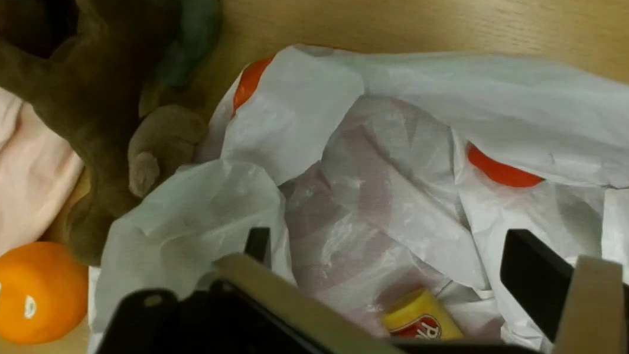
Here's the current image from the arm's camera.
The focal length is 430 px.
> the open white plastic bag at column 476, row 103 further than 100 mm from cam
yes
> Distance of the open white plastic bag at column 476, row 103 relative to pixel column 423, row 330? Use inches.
Around 5.7 in, point to point.
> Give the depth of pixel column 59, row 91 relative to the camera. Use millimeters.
Looks like 241 mm.
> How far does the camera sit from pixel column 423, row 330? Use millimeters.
276 mm.
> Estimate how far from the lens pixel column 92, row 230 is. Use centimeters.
The camera is 27.0 cm from pixel column 92, row 230.
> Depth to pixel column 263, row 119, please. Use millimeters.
Close to 256 mm.
